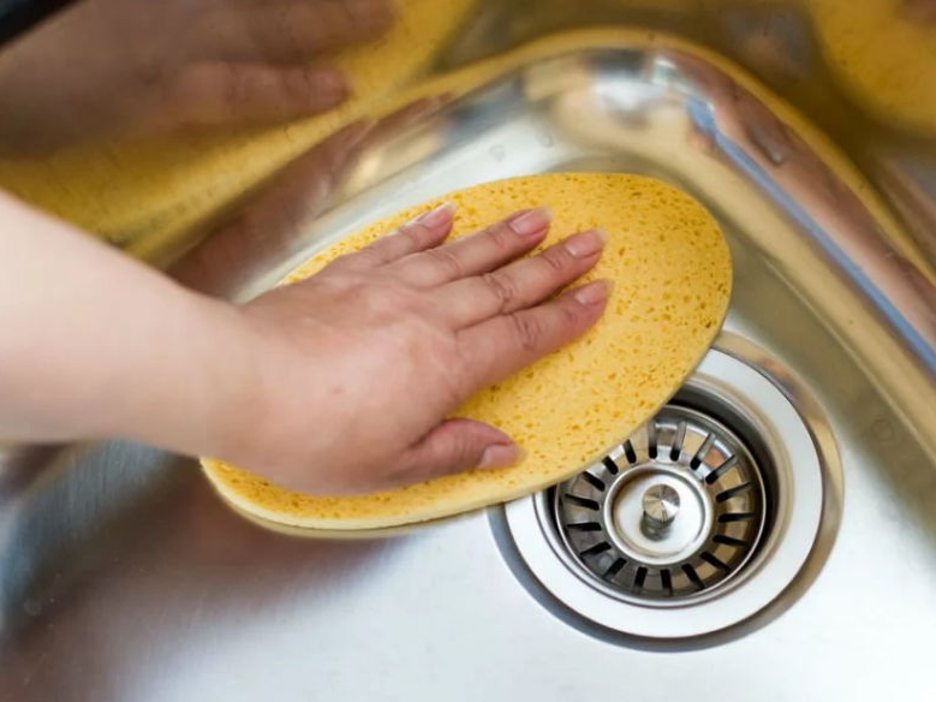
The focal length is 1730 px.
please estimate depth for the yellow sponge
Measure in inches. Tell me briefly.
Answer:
25.1 inches, roughly.
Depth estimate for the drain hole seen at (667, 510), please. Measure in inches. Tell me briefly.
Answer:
Roughly 25.1 inches from the viewpoint.
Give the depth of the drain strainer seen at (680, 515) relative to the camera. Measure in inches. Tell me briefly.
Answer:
Roughly 25.3 inches from the viewpoint.
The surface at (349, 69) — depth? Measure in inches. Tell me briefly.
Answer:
Maybe 25.2 inches.
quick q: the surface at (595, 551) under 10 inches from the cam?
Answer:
nope
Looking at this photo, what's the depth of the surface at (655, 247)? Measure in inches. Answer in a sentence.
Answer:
It's about 25.8 inches away.
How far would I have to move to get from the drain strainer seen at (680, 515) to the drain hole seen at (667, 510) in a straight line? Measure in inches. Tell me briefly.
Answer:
0.3 inches
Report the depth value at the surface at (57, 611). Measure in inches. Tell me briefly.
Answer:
Maybe 24.4 inches.
